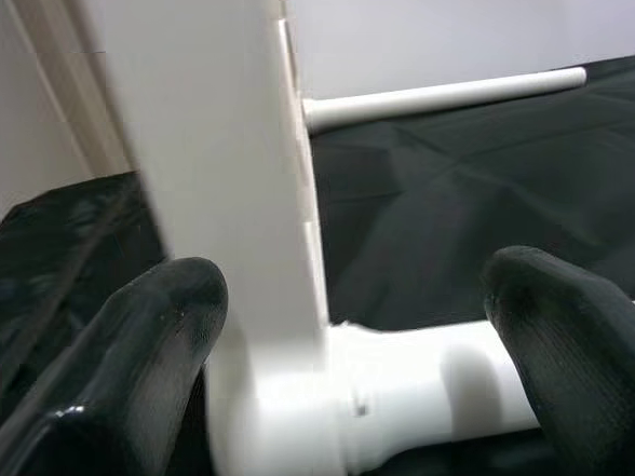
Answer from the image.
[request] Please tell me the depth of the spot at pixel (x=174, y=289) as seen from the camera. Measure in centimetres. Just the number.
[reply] 7.8
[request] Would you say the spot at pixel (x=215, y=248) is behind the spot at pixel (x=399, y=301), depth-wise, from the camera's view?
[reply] No.
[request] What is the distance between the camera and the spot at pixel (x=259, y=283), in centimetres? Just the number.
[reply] 12.2
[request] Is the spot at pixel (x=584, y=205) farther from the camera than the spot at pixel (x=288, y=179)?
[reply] Yes.
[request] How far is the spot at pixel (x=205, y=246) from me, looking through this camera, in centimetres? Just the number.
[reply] 11.7
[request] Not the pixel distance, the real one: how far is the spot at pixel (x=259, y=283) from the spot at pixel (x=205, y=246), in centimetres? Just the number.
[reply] 1.8
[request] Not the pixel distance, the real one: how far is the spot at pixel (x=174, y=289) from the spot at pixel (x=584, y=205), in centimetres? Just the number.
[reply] 24.8
